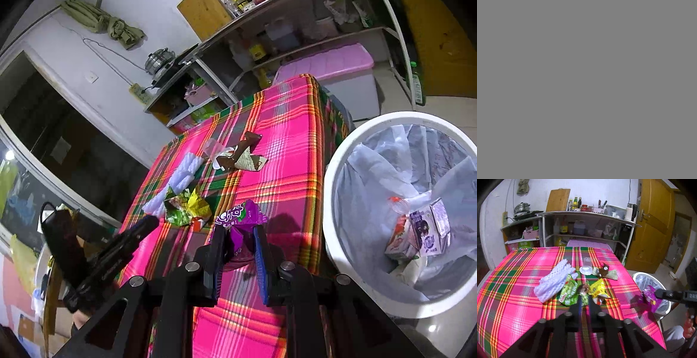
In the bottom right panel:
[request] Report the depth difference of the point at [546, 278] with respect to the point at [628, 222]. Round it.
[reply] -52 cm
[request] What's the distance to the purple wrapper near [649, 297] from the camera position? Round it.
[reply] 14 cm
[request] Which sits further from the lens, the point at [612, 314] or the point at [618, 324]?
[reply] the point at [612, 314]
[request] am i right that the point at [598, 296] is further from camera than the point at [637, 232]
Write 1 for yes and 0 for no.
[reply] 0
